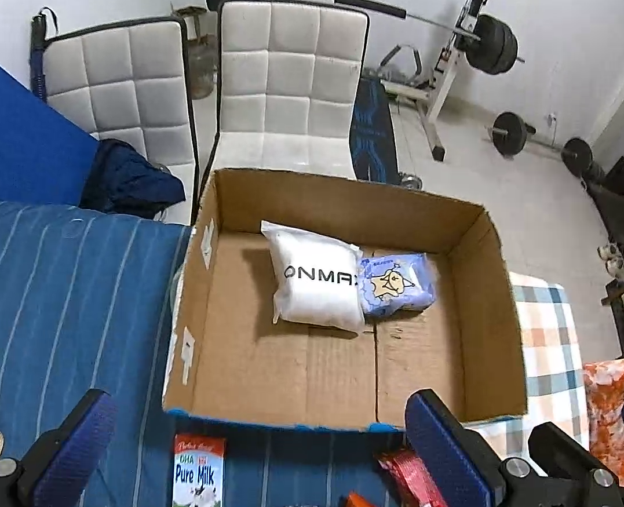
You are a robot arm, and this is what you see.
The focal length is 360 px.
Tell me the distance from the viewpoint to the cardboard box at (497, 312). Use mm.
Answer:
352
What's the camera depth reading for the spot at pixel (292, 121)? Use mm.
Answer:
999
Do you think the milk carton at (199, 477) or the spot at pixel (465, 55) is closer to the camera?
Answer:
milk carton at (199, 477)
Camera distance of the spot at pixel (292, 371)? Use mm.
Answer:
359
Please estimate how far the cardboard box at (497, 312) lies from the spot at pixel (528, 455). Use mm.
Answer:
207
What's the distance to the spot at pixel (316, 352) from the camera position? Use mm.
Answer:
376
